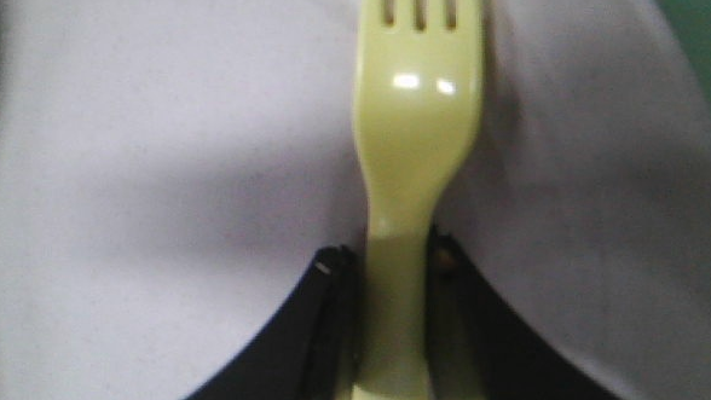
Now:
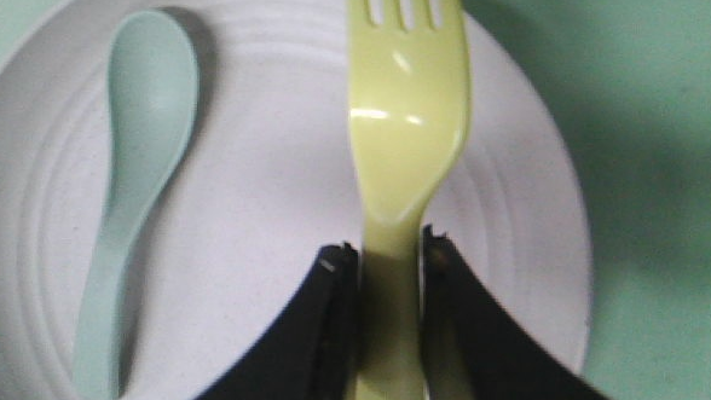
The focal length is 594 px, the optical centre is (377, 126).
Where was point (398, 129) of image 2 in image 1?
moved
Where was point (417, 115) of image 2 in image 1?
moved
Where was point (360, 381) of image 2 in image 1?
moved
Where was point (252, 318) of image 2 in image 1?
[143, 375]
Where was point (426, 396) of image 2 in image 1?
moved
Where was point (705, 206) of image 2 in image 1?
out of view
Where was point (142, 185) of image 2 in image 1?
out of view
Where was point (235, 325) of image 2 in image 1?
[120, 387]
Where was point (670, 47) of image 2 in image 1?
out of view
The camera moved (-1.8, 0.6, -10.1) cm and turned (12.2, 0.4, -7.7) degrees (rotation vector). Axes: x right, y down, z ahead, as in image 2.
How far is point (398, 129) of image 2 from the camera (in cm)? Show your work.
Same point in image 1: it moved, so can't triangulate
Depth by eye ≈ 11.3 cm
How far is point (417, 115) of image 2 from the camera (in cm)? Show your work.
Same point in image 1: it moved, so can't triangulate
Depth by eye ≈ 11.2 cm
